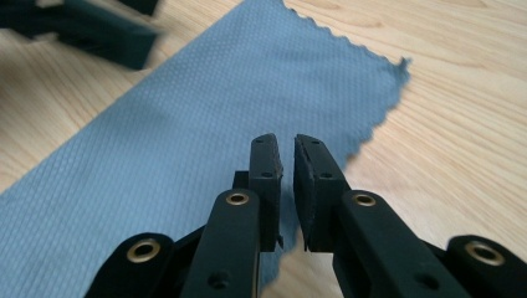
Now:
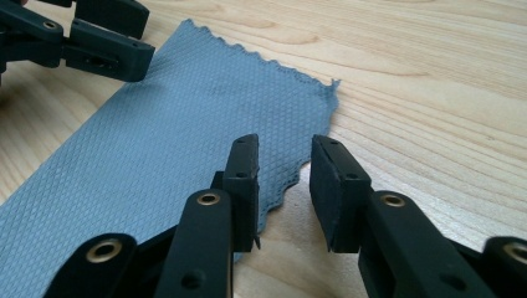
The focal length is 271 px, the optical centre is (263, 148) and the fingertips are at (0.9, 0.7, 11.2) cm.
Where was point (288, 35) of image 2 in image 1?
[353, 18]
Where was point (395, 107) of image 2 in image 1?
[455, 89]
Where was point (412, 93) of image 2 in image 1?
[469, 80]
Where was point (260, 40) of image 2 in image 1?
[326, 19]
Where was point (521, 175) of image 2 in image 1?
out of view
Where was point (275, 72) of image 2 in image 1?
[345, 48]
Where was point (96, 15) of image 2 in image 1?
out of view
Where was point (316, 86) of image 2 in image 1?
[385, 63]
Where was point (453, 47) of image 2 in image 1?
[504, 47]
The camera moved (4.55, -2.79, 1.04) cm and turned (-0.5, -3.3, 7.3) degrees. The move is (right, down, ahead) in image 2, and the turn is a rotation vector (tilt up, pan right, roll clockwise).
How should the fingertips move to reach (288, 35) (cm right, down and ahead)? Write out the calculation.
In image 1: (353, 18)
Lens distortion: small
Without the rotation = (353, 18) rotated by (0.5, 3.3, -7.3) degrees = (353, 1)
Shift in x = 353 − 288 = 65 px
Pixels from centre = 353 − 263 = 90 px
Depth = (focal length × move right − pixels from centre × move ahead) ÷ shift = (271 × 4.55 − 90 × 1.04) ÷ 65 = (1233.05 − 93.6) ÷ 65 = 1139.45 ÷ 65 = 17.5 cm
Right of the camera = (x − centre x) × depth ÷ focal length = (288 − 263) × 17.5 ÷ 271 = 1.6 cm
Down from the camera = (y − centre y) × depth ÷ focal length = (35 − 148) × 17.5 ÷ 271 = -7.3 cm
From the fingertips = (right, down, depth) − fingertips = (1.6, -7.3, 17.5) − (0.9, 0.7, 11.2) = (0.7, -8.0, 6.3) cm
Between the fingers? no
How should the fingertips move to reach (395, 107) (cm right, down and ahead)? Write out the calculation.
In image 1: (455, 89)
Lens distortion: small
Without the rotation = (455, 89) rotated by (0.5, 3.3, -7.3) degrees = (470, 58)
Shift in x = 470 − 395 = 75 px
Pixels from centre = 470 − 263 = 207 px
Depth = (focal length × move right − pixels from centre × move ahead) ÷ shift = (271 × 4.55 − 207 × 1.04) ÷ 75 = (1233.05 − 215.28) ÷ 75 = 1017.77 ÷ 75 = 13.6 cm
Right of the camera = (x − centre x) × depth ÷ focal length = (395 − 263) × 13.6 ÷ 271 = 6.6 cm
Down from the camera = (y − centre y) × depth ÷ focal length = (107 − 148) × 13.6 ÷ 271 = -2.1 cm
From the fingertips = (right, down, depth) − fingertips = (6.6, -2.1, 13.6) − (0.9, 0.7, 11.2) = (5.7, -2.8, 2.4) cm
Between the fingers? no
